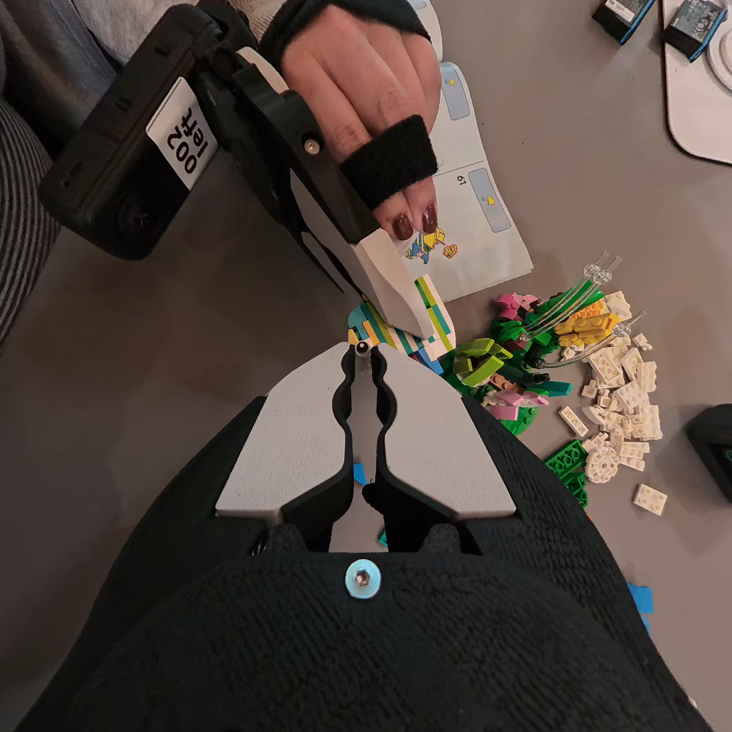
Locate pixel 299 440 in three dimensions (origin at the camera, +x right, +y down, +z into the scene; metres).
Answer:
(-0.017, 0.019, 0.080)

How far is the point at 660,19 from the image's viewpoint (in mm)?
302

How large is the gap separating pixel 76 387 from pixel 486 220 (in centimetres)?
31.2

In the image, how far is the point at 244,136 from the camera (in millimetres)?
130

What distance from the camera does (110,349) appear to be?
0.197m

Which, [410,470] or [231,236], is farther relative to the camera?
[231,236]

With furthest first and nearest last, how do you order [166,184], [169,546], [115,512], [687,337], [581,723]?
[687,337]
[115,512]
[166,184]
[169,546]
[581,723]

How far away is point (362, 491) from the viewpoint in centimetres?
20.6

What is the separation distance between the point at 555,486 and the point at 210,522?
7.4 cm

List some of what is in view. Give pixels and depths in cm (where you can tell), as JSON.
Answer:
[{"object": "plant build", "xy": [515, 356]}, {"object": "model", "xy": [396, 341]}, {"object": "open instruction booklet", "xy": [475, 222], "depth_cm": 24.6}]

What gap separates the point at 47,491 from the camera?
7.16 inches

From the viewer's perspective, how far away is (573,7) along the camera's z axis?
28.9 cm

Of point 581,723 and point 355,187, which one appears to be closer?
point 581,723

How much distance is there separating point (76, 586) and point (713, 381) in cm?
47.9

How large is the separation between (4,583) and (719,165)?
632 millimetres

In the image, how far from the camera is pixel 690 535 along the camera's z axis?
0.775 ft

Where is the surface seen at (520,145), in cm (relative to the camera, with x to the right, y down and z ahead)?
(13.1, -18.7, 26.1)

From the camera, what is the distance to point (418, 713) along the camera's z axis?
38mm
